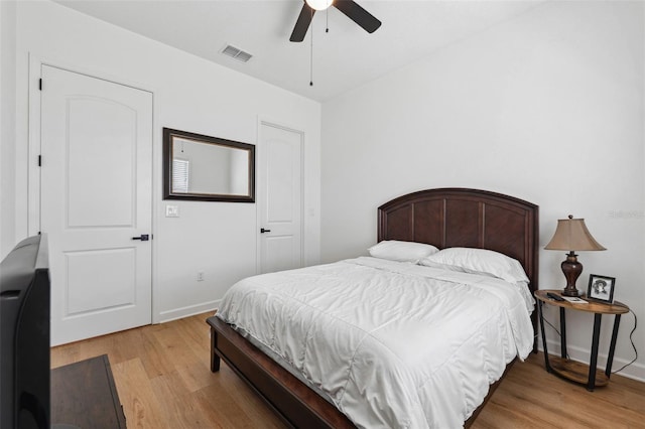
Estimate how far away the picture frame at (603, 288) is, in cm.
197.3
